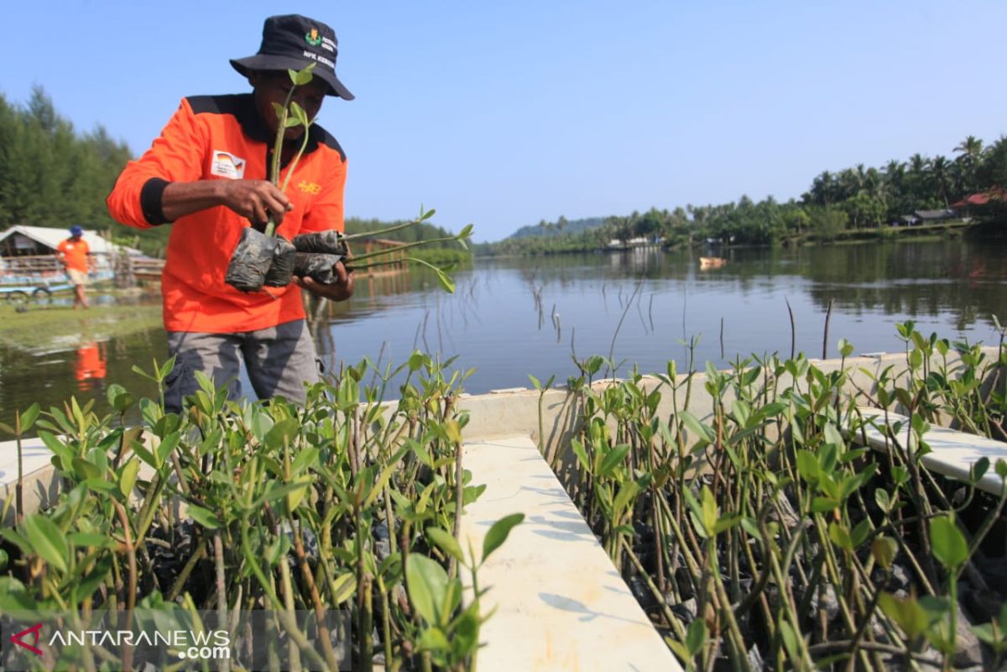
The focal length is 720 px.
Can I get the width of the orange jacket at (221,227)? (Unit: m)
0.62 metres.

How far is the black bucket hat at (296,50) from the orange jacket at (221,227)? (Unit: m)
0.49 metres.

